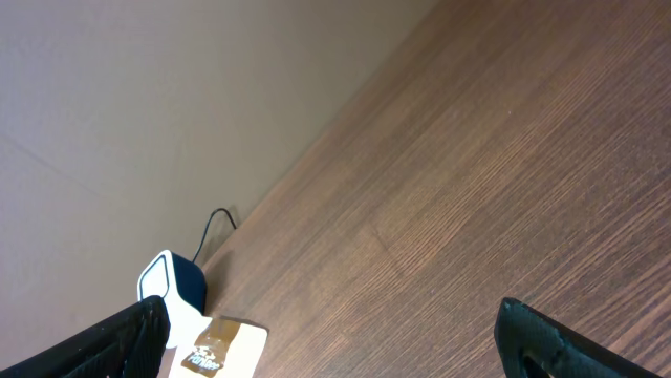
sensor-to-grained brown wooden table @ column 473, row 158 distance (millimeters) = 309
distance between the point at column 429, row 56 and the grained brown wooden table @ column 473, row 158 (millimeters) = 244
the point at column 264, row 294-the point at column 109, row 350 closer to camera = point at column 109, row 350
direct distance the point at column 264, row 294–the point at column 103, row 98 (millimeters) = 390
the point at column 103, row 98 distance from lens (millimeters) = 516
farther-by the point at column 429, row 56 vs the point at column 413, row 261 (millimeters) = 202
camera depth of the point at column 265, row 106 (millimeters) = 582
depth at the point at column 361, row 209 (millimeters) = 387
